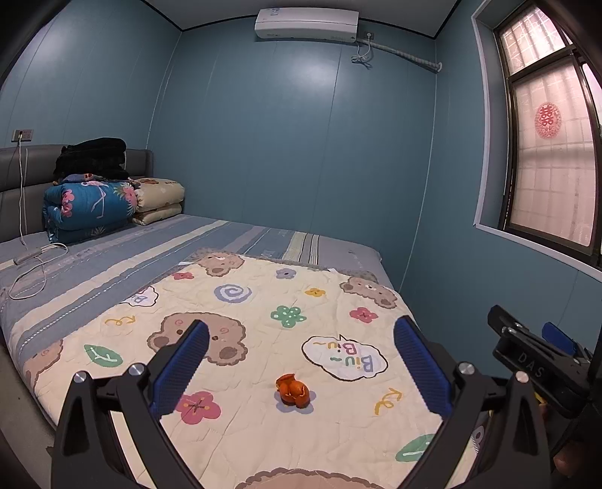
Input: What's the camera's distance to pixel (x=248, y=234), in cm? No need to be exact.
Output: 158 centimetres, roughly.
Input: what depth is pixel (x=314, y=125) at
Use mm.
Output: 1626 millimetres.
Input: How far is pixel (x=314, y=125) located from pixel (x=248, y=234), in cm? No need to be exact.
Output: Estimated: 100 centimetres.
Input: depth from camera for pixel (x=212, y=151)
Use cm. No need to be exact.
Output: 179 centimetres or so.
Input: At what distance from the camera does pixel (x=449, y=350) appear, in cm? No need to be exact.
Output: I'd say 90 centimetres.
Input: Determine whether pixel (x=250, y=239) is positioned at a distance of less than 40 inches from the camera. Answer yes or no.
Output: no
